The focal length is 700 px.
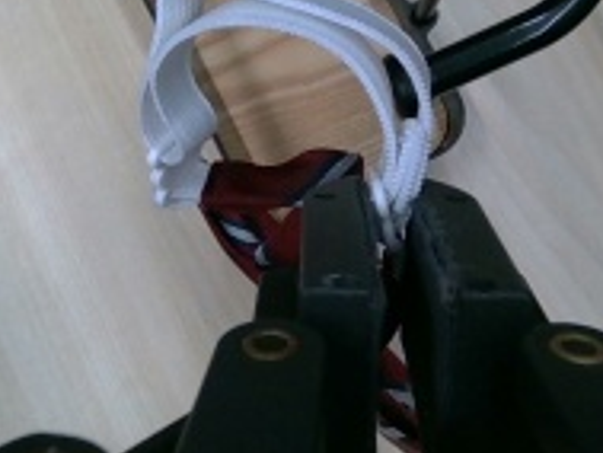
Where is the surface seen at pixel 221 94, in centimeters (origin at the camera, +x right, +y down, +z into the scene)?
(-3.5, -5.8, 30.3)

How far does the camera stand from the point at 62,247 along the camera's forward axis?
0.31 meters

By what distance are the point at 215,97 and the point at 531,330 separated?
247 millimetres

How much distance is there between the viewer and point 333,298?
0.08m

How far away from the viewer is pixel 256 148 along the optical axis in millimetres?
304

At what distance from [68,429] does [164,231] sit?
9.4cm

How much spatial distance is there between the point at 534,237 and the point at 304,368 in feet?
0.88

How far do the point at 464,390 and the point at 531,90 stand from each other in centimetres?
26.8

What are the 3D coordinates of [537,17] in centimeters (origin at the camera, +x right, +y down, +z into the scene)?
(4.3, -3.8, 12.2)

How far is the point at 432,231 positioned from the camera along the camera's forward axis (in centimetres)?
8.9

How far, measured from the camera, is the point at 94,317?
0.31 meters

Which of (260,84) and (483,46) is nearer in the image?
(483,46)

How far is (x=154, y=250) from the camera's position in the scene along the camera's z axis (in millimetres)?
310

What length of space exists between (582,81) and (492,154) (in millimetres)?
55

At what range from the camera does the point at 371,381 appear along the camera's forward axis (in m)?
0.08

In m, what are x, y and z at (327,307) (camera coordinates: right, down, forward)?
(0.003, 0.009, 0.076)

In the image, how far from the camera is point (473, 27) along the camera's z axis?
0.32m

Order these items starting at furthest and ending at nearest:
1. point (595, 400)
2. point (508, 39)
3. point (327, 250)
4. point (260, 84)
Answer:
point (260, 84), point (508, 39), point (327, 250), point (595, 400)

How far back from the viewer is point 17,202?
309mm

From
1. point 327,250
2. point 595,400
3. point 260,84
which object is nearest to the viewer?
point 595,400

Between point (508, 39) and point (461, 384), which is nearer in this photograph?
point (461, 384)

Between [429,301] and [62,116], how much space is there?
0.865 ft
